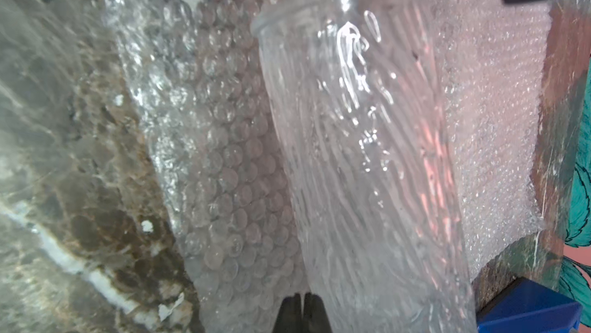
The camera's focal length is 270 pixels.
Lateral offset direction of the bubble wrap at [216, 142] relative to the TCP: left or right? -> left
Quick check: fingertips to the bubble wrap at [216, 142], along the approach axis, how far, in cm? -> 5.1 cm
